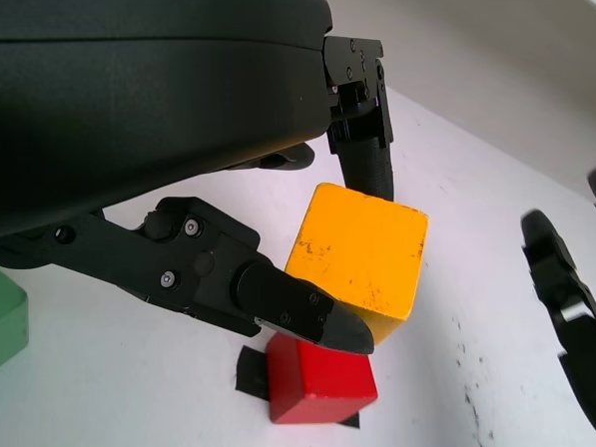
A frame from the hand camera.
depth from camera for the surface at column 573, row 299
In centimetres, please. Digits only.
23.2
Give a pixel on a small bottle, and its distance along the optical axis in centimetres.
no small bottle in view
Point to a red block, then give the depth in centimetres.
column 318, row 382, 21.9 cm
